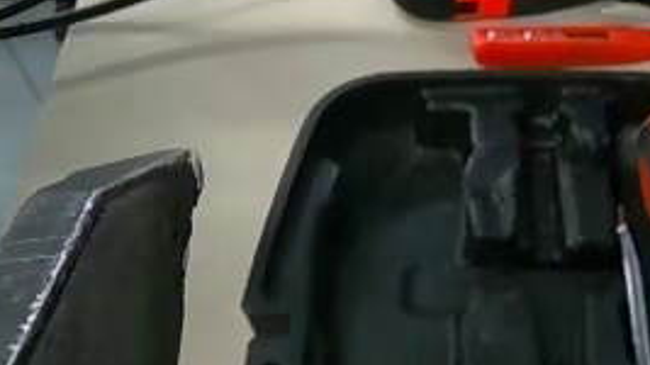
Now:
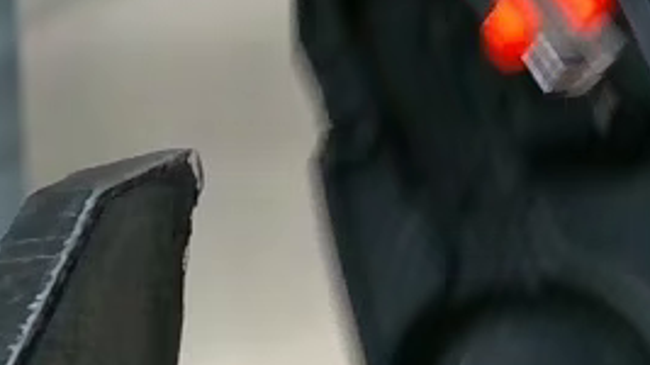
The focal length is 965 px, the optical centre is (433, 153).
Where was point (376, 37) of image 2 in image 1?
[356, 279]
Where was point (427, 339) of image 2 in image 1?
out of view
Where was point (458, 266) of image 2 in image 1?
out of view
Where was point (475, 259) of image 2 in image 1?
out of view
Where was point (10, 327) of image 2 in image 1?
on the gripper
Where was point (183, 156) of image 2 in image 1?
on the gripper
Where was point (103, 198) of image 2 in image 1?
on the gripper
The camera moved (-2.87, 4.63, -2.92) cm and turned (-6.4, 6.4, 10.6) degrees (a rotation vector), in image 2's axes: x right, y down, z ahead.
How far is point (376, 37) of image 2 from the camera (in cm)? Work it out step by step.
Same point in image 1: (356, 279)
Lens distortion: small
Without the rotation = (356, 279) rotated by (6.4, -6.4, -10.6) degrees = (263, 194)
Shift in y = 194 - 37 = 157 px
Pixels from centre = 194 - 153 = 41 px
Depth = (focal length * move down - pixels from centre * move ahead) / shift = (965 * 4.63 - 41 * (-2.92)) / 157 = (4467.95 - (-119.72)) / 157 = 4587.67 / 157 = 29.2 cm
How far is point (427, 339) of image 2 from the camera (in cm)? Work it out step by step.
Same point in image 1: out of view, so can't triangulate
Estimated depth ≈ 21.3 cm
